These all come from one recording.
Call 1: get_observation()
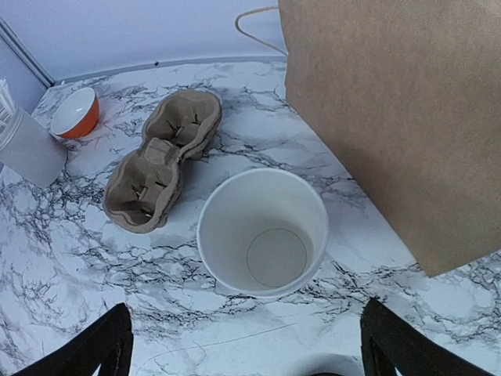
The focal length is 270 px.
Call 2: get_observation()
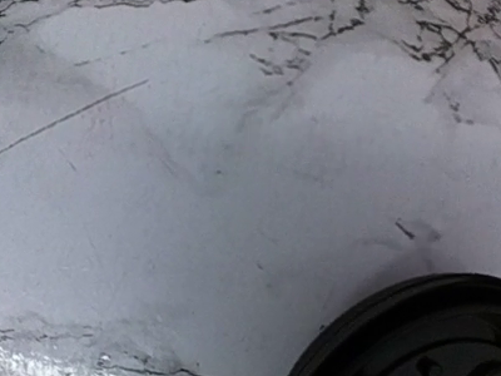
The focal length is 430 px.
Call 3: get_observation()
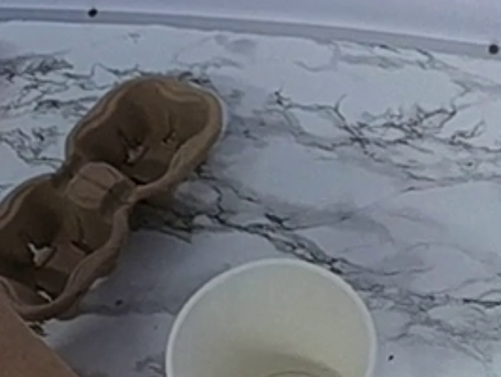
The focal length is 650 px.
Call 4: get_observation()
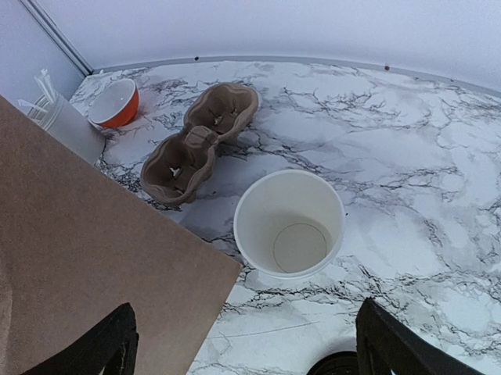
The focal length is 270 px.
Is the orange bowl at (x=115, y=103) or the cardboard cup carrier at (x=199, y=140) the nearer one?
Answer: The cardboard cup carrier.
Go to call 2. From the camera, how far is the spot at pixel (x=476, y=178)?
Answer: Around 10.9 centimetres.
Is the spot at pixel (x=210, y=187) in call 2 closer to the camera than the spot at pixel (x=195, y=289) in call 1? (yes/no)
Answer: Yes.
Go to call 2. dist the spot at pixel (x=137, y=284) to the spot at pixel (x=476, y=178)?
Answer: Around 9.7 centimetres.
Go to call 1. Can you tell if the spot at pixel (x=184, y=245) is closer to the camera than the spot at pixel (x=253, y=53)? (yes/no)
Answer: Yes.
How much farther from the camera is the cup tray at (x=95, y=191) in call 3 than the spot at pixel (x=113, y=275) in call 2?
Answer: 32.5 centimetres.
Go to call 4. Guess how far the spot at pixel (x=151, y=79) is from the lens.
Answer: Around 56.6 centimetres.
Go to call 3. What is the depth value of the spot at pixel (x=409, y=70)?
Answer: Around 52.8 centimetres.
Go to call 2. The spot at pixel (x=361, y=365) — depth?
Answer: Around 9.0 centimetres.
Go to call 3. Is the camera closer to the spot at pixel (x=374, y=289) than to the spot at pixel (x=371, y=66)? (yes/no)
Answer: Yes.
